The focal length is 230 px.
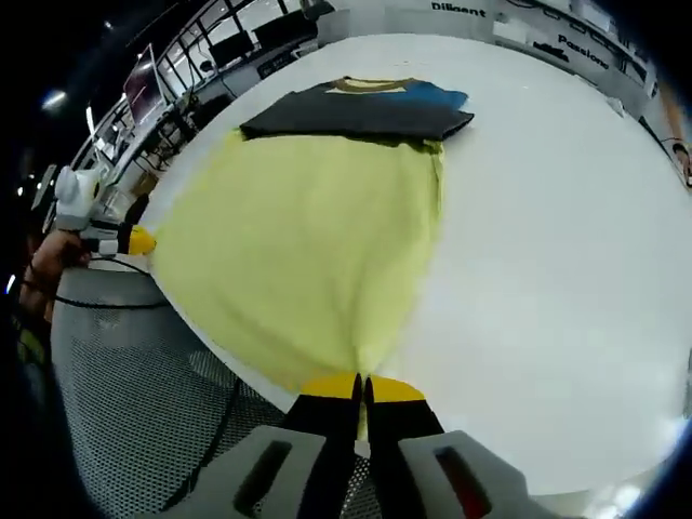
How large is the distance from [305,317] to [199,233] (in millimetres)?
177

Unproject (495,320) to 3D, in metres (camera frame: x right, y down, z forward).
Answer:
(0.085, 0.031, 0.122)

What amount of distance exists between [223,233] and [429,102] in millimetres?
285

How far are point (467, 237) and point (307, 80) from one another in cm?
48.4

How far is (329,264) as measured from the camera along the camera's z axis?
159mm

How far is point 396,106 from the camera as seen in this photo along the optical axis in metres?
0.224

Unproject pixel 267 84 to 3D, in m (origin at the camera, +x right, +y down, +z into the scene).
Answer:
(-0.250, -0.508, 0.429)

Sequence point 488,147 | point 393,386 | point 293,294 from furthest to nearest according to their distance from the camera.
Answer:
point 488,147, point 293,294, point 393,386

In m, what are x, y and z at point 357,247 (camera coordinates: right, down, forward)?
(-0.001, -0.017, 0.159)

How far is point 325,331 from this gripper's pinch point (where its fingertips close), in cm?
3.9

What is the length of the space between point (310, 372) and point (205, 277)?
14.0 cm

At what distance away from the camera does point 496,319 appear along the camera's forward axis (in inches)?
4.81

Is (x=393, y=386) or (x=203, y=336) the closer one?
(x=393, y=386)

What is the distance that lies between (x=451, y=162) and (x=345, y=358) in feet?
0.599

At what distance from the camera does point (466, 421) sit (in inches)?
4.03

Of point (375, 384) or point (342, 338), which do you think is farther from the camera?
point (342, 338)

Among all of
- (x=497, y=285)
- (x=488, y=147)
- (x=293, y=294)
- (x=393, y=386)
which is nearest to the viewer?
(x=393, y=386)

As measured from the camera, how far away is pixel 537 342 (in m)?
0.109

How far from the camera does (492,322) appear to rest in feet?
0.401

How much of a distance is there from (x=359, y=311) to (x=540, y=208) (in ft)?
0.563

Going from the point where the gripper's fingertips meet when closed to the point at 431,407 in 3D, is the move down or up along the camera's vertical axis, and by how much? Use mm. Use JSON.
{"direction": "down", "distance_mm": 24}

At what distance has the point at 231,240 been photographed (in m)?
0.193

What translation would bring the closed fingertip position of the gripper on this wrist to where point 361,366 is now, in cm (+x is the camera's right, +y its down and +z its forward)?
(-1.0, 0.0, -0.3)

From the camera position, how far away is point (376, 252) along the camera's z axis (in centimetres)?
15.4

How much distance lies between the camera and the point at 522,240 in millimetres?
137

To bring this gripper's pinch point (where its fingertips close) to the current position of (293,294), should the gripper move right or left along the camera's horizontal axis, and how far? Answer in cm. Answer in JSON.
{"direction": "left", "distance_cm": 5.8}

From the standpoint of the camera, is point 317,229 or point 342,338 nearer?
point 342,338
